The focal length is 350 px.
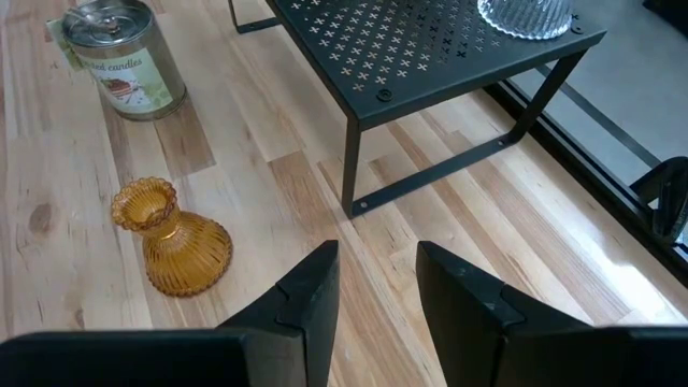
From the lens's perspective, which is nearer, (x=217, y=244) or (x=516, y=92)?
(x=217, y=244)

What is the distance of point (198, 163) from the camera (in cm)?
33.7

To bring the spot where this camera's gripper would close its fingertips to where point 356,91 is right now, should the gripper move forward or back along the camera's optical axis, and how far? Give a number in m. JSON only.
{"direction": "forward", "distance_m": 0.099}

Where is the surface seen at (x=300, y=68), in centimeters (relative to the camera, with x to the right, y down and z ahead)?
(-6.1, -15.2, 41.8)

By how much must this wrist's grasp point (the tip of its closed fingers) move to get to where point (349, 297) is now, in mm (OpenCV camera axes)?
(-11, 63, 169)

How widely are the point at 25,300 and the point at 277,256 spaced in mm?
191

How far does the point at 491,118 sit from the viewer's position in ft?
1.282

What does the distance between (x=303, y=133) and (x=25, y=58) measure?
0.343 metres

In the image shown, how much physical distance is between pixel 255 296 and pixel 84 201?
0.600 feet

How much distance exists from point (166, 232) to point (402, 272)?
18.1 cm

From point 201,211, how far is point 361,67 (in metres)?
0.191

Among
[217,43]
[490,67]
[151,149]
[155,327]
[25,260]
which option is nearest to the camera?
[490,67]

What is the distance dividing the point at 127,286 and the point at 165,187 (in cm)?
10.7

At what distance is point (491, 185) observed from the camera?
343 mm

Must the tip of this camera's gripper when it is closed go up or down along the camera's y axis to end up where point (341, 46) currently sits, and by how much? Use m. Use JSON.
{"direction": "up", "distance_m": 0.117}

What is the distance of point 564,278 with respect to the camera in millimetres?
295

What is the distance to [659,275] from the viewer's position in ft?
0.991

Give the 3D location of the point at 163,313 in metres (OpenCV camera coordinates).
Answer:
(-0.142, 0.090, 0.263)

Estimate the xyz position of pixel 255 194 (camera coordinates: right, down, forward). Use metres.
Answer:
(-0.088, -0.001, 0.322)

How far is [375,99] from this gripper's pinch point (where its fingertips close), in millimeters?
122

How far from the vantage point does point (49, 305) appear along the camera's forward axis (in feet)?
0.857

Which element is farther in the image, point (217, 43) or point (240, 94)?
point (217, 43)

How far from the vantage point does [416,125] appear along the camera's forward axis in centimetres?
37.9

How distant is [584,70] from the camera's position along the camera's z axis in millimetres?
1720

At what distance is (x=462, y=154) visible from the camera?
361 millimetres

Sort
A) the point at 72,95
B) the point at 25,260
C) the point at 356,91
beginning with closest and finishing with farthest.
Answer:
the point at 356,91
the point at 25,260
the point at 72,95

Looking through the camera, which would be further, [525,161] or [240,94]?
[240,94]
